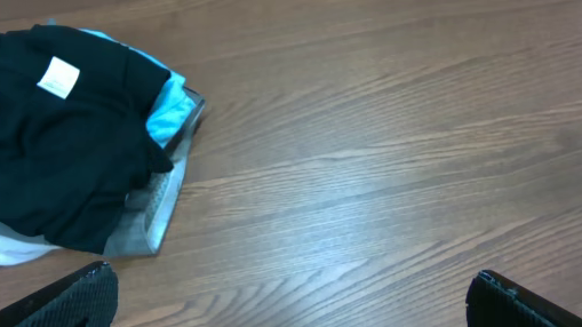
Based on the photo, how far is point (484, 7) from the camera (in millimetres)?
679

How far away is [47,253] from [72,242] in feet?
0.60

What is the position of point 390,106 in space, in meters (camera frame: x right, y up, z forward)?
(0.162, 0.093, 0.602)

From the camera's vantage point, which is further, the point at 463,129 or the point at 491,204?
the point at 463,129

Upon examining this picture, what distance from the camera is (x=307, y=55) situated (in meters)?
0.63

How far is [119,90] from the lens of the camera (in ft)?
1.25

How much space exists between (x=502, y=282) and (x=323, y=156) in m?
0.49

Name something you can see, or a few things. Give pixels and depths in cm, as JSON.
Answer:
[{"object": "small white tag", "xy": [57, 78], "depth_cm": 35.5}, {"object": "black T-shirt", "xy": [42, 138], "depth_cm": 36.3}]

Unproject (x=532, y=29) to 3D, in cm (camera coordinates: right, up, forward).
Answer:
(44.3, 24.7, 66.3)

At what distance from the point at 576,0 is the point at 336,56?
0.49m

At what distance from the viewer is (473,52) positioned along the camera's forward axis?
64.2 cm

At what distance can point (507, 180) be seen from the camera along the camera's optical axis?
56.1 centimetres

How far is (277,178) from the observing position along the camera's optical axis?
0.56 m

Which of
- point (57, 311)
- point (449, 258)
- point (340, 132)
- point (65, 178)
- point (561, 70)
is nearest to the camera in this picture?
point (57, 311)

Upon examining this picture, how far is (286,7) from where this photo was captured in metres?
0.67

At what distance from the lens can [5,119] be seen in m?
0.34

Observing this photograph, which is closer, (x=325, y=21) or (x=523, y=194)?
(x=523, y=194)

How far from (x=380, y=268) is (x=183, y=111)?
334 mm
